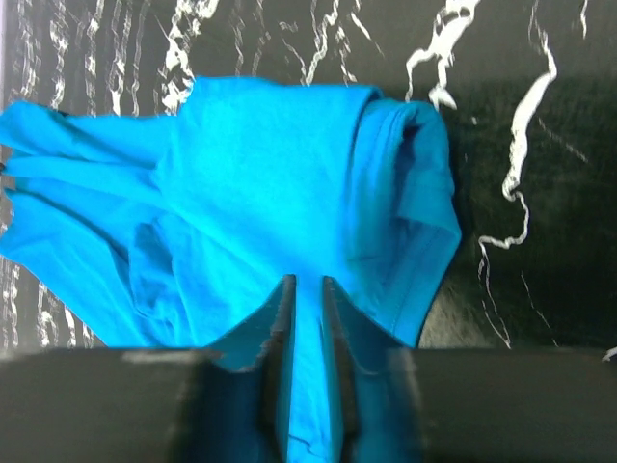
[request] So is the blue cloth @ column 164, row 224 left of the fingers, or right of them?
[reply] left
